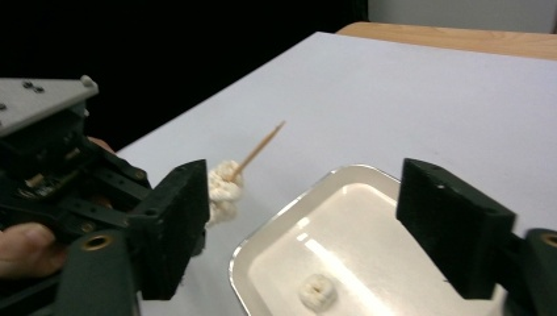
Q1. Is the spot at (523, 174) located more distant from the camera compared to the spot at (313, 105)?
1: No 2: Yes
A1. 1

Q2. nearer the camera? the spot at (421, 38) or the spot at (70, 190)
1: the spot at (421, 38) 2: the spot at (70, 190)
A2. 2

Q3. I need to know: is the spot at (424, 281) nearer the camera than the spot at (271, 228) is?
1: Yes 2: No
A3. 1

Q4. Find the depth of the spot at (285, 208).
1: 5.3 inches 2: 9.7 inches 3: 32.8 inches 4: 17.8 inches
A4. 2

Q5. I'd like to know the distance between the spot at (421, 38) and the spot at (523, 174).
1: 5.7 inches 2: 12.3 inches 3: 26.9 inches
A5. 2

